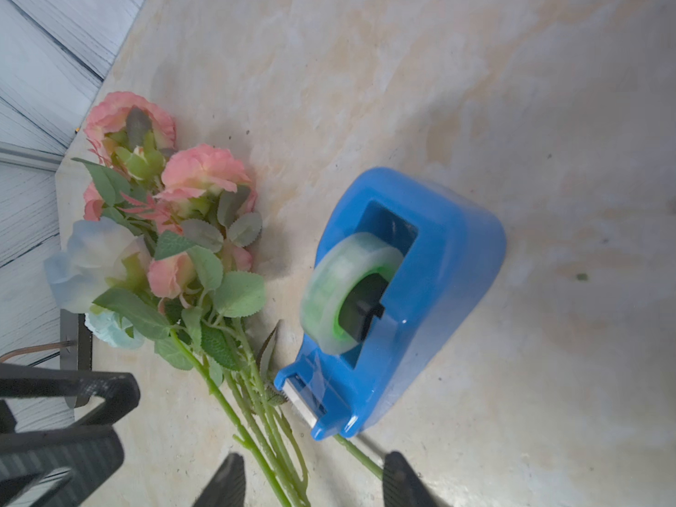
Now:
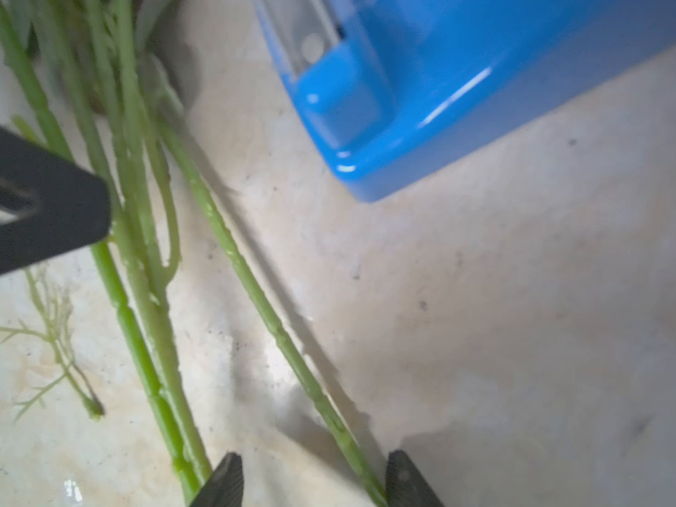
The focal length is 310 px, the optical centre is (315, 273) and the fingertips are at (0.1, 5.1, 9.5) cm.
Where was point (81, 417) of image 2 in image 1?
out of view
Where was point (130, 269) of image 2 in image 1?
[287, 489]
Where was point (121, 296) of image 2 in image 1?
[288, 503]
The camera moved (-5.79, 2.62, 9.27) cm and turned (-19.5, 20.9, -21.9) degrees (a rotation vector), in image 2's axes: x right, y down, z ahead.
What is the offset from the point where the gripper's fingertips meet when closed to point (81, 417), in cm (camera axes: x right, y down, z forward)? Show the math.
Same point in image 1: out of view, so can't triangulate
Depth by eye ~ 15.4 cm
Right of the camera ~ -11.7 cm
Down from the camera ~ 6.7 cm
Offset = (right, down, depth) - fingertips = (-11.7, 6.7, 15.4) - (0.1, 5.1, 9.5) = (-11.8, 1.6, 5.9) cm
Between the fingers? no
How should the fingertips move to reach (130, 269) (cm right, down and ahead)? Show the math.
Same point in image 1: (287, 489)
Lens distortion: small, but non-square pixels can throw off triangulation
Depth by eye ~ 9.6 cm
Right of the camera = (x - centre x) * depth / focal length = (130 - 315) * 9.6 / 310 = -5.7 cm
Down from the camera = (y - centre y) * depth / focal length = (269 - 273) * 9.6 / 310 = -0.1 cm
Offset = (right, down, depth) - fingertips = (-5.7, -0.1, 9.6) - (0.1, 5.1, 9.5) = (-5.8, -5.2, 0.1) cm
Between the fingers? no
